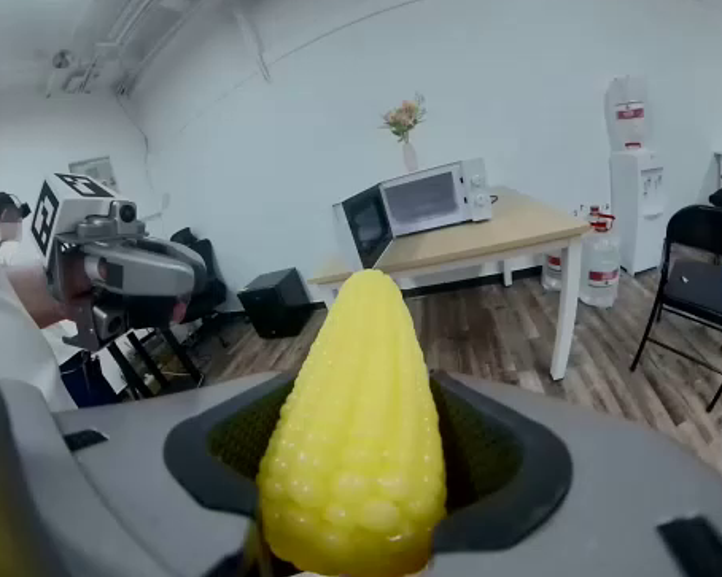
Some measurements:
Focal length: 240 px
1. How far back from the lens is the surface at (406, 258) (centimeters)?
77.8
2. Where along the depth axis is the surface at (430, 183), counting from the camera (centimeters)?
84.7
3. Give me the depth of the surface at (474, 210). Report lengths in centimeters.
82.3
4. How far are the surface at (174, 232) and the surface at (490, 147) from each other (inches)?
122.8
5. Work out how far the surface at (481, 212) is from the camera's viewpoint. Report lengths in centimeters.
82.0
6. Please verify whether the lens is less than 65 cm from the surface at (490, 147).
Nope
